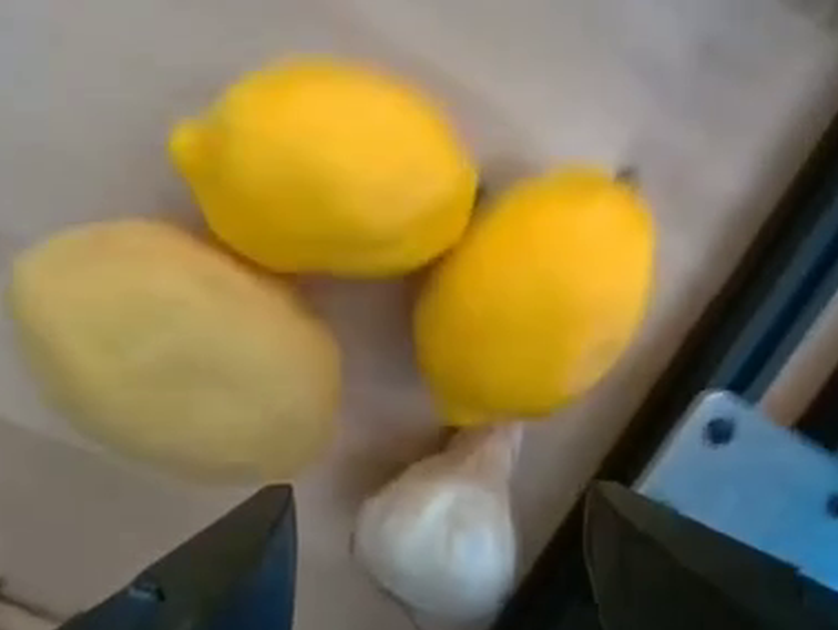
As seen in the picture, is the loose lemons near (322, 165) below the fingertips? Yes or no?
No
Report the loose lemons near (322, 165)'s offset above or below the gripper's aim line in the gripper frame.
4.9 centimeters up
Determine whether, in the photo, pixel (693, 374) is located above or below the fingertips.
Above
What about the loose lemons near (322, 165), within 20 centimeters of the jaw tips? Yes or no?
Yes
